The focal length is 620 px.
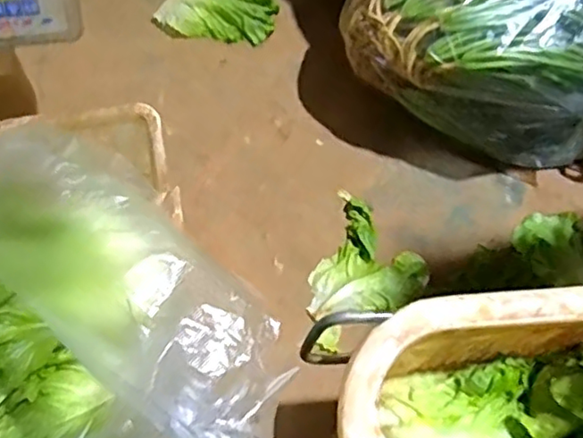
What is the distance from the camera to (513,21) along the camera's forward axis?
690 mm

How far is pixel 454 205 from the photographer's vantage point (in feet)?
2.77

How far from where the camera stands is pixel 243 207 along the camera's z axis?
83.6cm

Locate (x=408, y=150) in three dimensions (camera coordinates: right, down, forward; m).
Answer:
(0.161, -0.095, 0.881)

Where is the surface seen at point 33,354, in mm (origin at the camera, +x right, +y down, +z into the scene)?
(-215, 113, 502)

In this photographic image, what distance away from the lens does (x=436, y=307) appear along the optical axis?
0.43 metres

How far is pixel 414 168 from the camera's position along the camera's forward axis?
0.87m

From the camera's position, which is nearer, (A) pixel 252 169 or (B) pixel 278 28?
(A) pixel 252 169

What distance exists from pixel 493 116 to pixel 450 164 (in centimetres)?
8.6

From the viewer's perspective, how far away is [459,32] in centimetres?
70.5

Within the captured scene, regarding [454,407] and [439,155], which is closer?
[454,407]

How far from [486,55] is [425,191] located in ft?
0.68

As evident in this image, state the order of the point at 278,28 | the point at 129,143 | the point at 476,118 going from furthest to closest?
the point at 278,28
the point at 476,118
the point at 129,143

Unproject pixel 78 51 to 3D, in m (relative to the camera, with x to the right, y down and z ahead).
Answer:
(-0.307, -0.241, 0.868)

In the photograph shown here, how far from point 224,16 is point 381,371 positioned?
2.205 feet

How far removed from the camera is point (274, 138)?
876 mm

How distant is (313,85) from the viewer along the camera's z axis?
920 mm

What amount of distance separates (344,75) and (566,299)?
0.58 meters

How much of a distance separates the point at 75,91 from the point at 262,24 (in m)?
0.30

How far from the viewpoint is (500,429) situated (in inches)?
20.38

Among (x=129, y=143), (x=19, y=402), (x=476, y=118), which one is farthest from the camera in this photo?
(x=476, y=118)

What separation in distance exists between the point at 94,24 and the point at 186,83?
0.16 m
